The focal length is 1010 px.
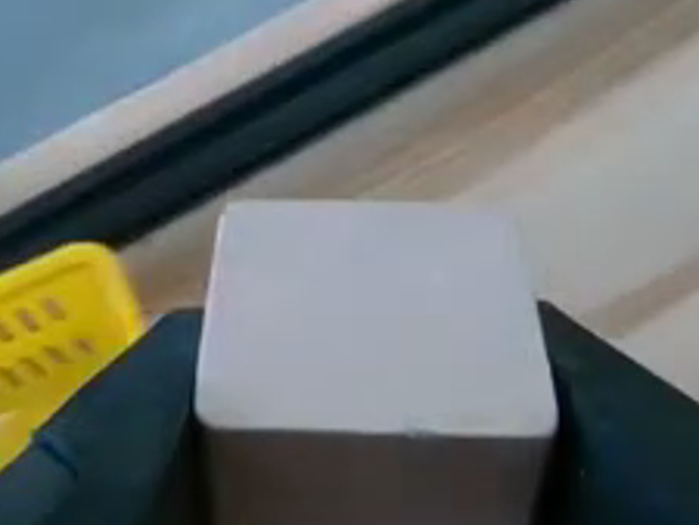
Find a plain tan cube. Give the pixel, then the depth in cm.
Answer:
[368, 408], 8.2 cm

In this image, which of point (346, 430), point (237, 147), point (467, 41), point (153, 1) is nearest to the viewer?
point (346, 430)

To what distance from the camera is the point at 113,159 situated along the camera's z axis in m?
0.28

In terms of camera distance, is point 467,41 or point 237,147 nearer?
point 237,147

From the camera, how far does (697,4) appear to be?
1.026 feet

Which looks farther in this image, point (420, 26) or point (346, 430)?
point (420, 26)

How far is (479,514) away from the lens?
3.42 inches

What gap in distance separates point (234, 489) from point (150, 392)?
0.035 ft

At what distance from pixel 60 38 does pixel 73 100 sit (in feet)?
0.28

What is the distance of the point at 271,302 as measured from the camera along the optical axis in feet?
0.29

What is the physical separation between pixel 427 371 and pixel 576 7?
0.25 meters

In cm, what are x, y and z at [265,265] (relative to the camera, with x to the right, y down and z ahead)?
(-0.8, 0.0, 9.3)

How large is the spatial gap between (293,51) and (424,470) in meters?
0.23

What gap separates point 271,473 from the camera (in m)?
0.08

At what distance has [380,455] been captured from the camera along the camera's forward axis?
0.08 m

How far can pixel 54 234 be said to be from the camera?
27.3 centimetres

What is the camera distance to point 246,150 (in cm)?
28.3

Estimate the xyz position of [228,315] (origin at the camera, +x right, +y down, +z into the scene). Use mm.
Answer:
(-11, 5, 89)
